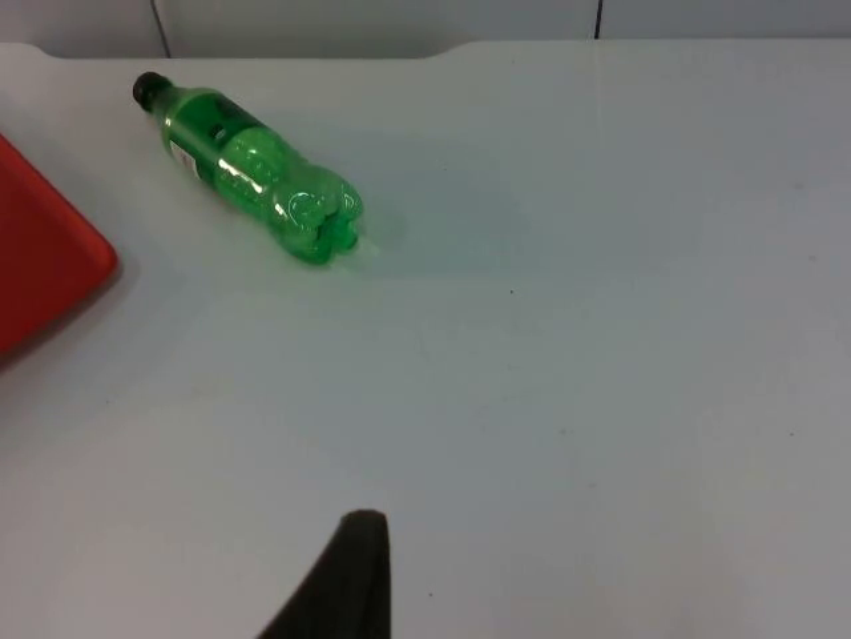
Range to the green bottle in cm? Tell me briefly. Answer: Around 52.2 cm.
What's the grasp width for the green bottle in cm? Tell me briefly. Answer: Roughly 5.7 cm.
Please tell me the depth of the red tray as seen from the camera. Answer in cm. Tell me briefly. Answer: Maybe 56.9 cm.
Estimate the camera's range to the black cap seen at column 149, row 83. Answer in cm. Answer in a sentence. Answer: It's 63.5 cm away.
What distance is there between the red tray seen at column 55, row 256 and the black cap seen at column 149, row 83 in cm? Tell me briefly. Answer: Around 16.2 cm.
